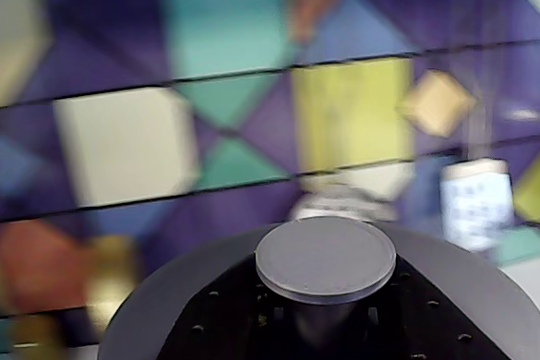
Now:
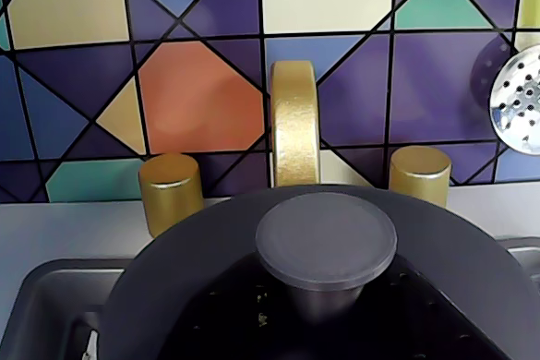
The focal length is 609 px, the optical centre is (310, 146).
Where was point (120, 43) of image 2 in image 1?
out of view
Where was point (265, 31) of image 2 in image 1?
[82, 206]
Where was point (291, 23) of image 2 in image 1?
[104, 196]
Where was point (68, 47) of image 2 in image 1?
out of view
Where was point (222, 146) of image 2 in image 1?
[59, 306]
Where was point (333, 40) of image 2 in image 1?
[143, 205]
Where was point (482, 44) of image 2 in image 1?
[274, 191]
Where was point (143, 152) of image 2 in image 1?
out of view
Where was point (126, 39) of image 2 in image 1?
out of view
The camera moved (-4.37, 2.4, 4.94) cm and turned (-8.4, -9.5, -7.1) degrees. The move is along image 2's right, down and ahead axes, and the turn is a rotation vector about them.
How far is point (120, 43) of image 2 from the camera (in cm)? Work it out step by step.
Same point in image 1: out of view, so can't triangulate
Depth by eye ≈ 26.2 cm
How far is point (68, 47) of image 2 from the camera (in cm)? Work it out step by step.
Same point in image 1: out of view, so can't triangulate
Depth by eye ≈ 26.3 cm
